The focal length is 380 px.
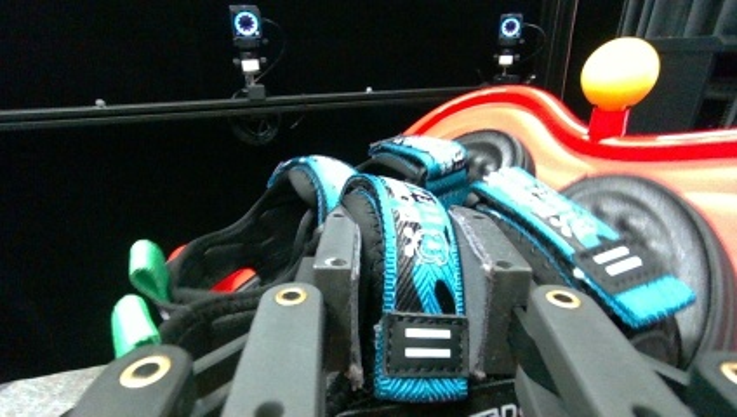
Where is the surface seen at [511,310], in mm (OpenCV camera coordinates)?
(30, 21, 79)

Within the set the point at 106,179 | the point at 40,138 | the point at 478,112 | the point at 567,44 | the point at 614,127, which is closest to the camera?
the point at 614,127

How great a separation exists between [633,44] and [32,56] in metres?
1.182

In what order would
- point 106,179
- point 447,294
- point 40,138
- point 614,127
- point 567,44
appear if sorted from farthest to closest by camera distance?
1. point 567,44
2. point 106,179
3. point 40,138
4. point 614,127
5. point 447,294

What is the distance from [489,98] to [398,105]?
954 mm

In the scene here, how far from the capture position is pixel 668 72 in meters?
1.059

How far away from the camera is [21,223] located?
0.987 m

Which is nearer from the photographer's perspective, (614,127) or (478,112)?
(614,127)

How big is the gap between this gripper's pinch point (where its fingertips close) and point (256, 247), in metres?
0.102

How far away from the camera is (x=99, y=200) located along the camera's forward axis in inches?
40.57

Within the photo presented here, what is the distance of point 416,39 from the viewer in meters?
1.179

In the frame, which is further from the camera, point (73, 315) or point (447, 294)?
point (73, 315)

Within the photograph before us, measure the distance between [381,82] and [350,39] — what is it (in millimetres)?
162

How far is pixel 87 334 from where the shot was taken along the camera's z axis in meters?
1.165

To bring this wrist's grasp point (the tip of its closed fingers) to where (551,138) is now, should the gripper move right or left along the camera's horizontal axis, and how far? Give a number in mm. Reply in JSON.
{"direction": "right", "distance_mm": 102}

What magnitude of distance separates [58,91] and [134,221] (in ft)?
1.234

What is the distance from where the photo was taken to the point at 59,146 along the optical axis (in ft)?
3.100

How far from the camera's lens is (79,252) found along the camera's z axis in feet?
3.497

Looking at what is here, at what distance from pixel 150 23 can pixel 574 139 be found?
1063 millimetres

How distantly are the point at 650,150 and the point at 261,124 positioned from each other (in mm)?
1045

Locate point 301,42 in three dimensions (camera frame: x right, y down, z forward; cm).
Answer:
(-18.8, -47.0, 106.8)

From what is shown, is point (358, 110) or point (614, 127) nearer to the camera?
point (614, 127)

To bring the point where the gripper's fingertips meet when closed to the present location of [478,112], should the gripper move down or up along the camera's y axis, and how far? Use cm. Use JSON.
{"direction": "up", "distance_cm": 8.0}

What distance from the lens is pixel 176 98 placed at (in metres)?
1.012

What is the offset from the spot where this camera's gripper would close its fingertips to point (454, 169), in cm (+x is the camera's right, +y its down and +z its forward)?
(2.9, -2.3, 5.2)

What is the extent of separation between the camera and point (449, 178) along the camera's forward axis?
165 mm

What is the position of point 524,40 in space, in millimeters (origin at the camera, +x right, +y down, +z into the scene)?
(538, -577, 1294)
